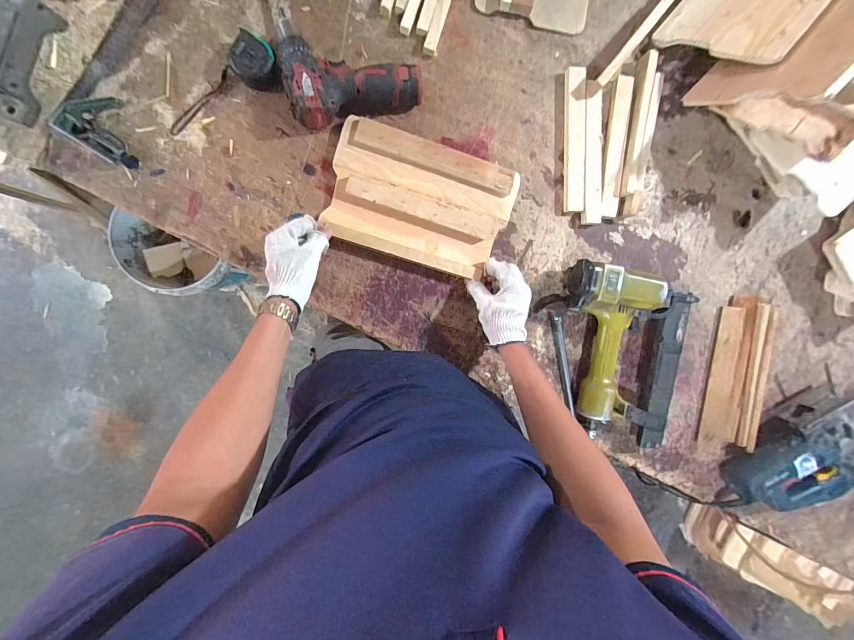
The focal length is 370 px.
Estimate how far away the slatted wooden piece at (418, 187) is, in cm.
58.0
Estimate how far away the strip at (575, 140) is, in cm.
61.3
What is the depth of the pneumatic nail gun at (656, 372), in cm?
62.0
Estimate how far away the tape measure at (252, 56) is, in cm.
54.9
